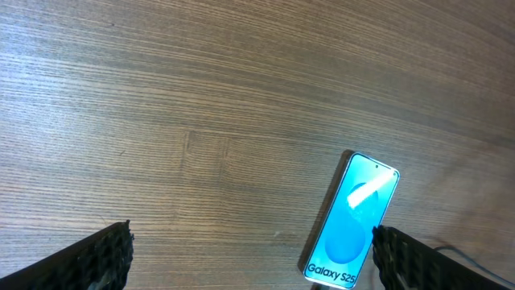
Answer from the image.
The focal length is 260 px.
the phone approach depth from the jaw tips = 17 cm
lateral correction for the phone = right
